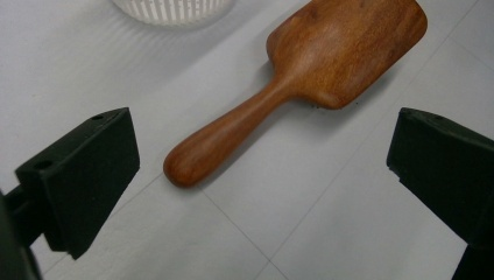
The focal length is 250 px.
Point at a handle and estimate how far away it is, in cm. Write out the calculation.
Location: (203, 151)
Opposite edges: (168, 177), (284, 94)
Span in the image = sqrt((284 - 168)**2 + (177 - 94)**2) = 143 px
Actual span ~ 9.8 cm
Distance from the camera = focal length * actual span / span in the image = 250 * 9.8 / 143 = 17.1 cm
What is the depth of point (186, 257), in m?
0.159
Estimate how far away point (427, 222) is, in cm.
19.5
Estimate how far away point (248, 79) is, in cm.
21.3
